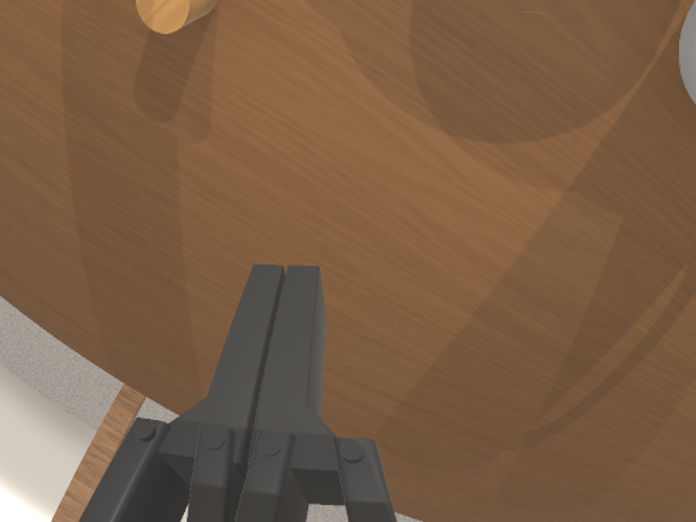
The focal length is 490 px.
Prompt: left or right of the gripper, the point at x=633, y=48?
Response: Right

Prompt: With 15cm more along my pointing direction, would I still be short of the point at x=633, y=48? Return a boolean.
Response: False

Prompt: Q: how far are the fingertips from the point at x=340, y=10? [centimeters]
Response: Approx. 11.7cm

